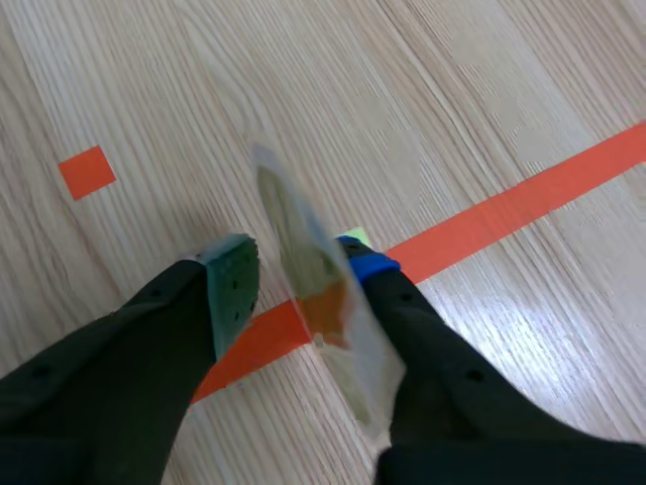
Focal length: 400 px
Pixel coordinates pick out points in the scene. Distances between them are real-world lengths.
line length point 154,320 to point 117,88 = 6.2 inches
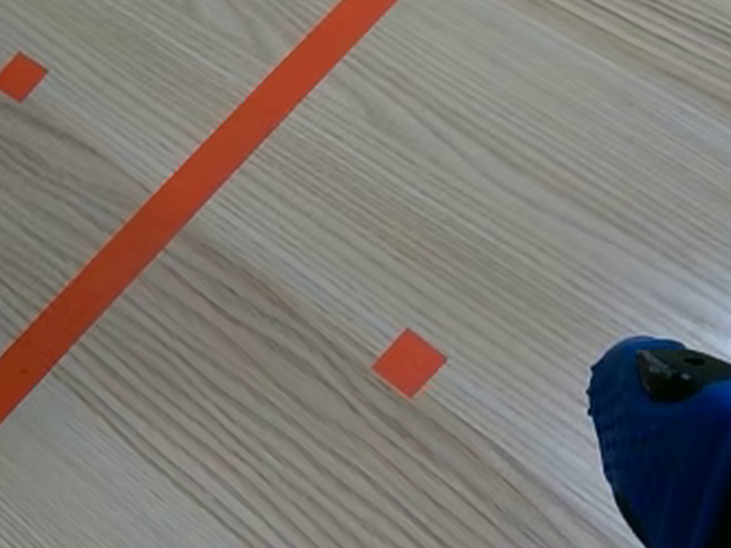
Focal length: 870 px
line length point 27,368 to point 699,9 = 12.1 inches
